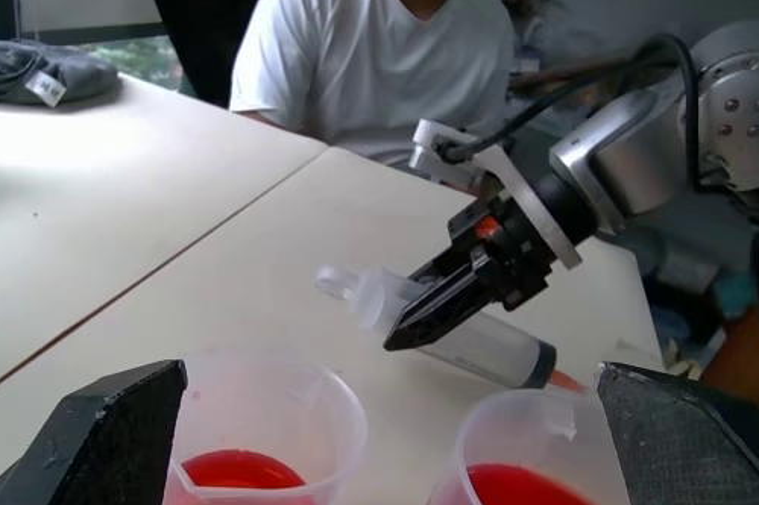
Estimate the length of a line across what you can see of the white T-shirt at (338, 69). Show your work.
Real size ≈ 46.8 cm
Edge pixels: (236, 69), (509, 69)
Size in pixels = 509 - 236 = 273 px
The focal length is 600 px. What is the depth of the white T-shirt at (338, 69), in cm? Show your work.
Depth = focal length × real size / size in pixels = 600 × 46.8 / 273 = 102.9 cm
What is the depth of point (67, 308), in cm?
36.3
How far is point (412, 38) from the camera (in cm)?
94.4
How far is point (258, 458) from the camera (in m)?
0.236
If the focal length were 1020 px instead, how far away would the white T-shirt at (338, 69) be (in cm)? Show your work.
Depth = focal length × real size / size in pixels = 1020 × 46.8 / 273 = 174.9 cm
